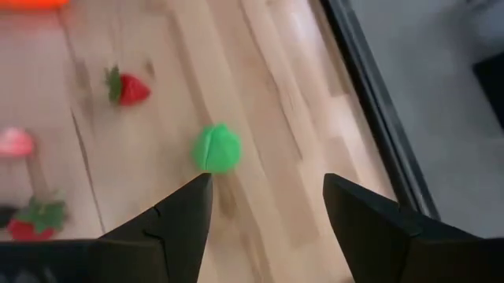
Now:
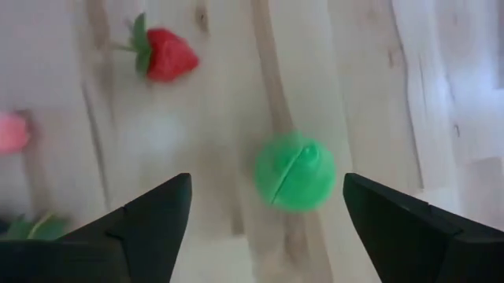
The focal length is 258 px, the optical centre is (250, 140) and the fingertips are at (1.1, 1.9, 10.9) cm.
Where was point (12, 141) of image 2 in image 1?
[21, 148]
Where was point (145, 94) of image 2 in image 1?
[115, 115]
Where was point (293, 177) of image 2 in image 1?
[216, 149]
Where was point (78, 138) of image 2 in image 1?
[69, 147]
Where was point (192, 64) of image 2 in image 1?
[146, 94]
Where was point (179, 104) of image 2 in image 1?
[140, 120]
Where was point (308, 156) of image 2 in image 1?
[219, 130]
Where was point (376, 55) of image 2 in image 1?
[259, 84]
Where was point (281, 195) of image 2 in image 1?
[209, 163]
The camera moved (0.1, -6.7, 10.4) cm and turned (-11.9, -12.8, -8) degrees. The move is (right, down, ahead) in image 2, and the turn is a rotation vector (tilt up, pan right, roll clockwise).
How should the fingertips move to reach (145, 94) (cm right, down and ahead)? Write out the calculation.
Same point in image 1: (115, 115)
Lens distortion: small
Without the rotation = (115, 115) rotated by (11.9, 12.8, 8) degrees = (185, 49)
Disparity in y = 49 − 94 = -45 px
Pixels from centre = 49 − 140 = -91 px
Depth = (focal length × move down − pixels from centre × move ahead) ÷ disparity = (258 × (-6.7) − (-91) × 10.4) ÷ (-45) = (-1728.6 − (-946.4)) ÷ (-45) = -782.2 ÷ (-45) = 17.4 cm
Right of the camera = (x − centre x) × depth ÷ focal length = (145 − 250) × 17.4 ÷ 258 = -7.1 cm
Down from the camera = (y − centre y) × depth ÷ focal length = (94 − 140) × 17.4 ÷ 258 = -3.1 cm
Offset = (right, down, depth) − fingertips = (-7.1, -3.1, 17.4) − (1.1, 1.9, 10.9) = (-8.2, -5.0, 6.5) cm
If I closed now, would that point be between the fingertips? no
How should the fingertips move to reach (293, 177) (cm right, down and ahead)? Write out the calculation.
Same point in image 1: (216, 149)
Lens distortion: small
Without the rotation = (216, 149) rotated by (11.9, 12.8, 8) degrees = (277, 94)
Disparity in y = 94 − 177 = -83 px
Pixels from centre = 94 − 140 = -46 px
Depth = (focal length × move down − pixels from centre × move ahead) ÷ disparity = (258 × (-6.7) − (-46) × 10.4) ÷ (-83) = (-1728.6 − (-478.4)) ÷ (-83) = -1250.2 ÷ (-83) = 15.1 cm
Right of the camera = (x − centre x) × depth ÷ focal length = (293 − 250) × 15.1 ÷ 258 = 2.5 cm
Down from the camera = (y − centre y) × depth ÷ focal length = (177 − 140) × 15.1 ÷ 258 = 2.2 cm
Offset = (right, down, depth) − fingertips = (2.5, 2.2, 15.1) − (1.1, 1.9, 10.9) = (1.4, 0.3, 4.2) cm
If I closed now, would that point be between the fingertips? no
